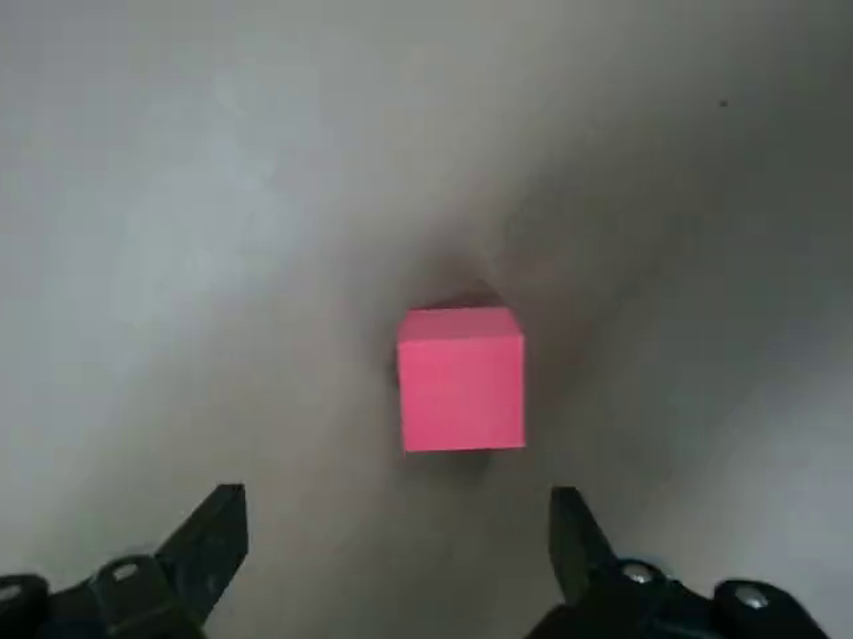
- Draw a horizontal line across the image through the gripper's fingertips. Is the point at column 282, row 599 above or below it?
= below
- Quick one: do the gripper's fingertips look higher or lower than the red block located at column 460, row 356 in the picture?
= lower
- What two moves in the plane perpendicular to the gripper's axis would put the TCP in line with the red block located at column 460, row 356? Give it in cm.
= right 2.1 and up 2.7
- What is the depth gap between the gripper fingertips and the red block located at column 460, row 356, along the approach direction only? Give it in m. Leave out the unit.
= 0.087
